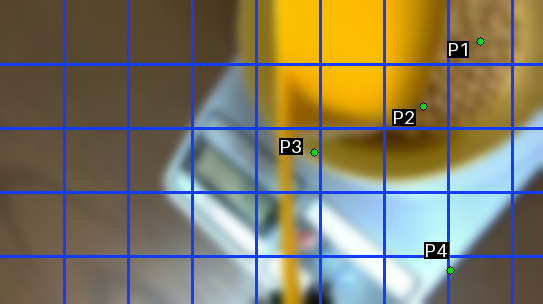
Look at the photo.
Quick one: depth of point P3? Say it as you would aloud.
Nineteen centimetres.

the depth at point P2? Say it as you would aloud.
Twenty centimetres.

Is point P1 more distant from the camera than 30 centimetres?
No.

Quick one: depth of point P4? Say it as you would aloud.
Twenty-two centimetres.

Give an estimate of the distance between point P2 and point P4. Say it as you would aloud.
Eight centimetres.

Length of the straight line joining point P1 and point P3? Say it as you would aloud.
Eight centimetres.

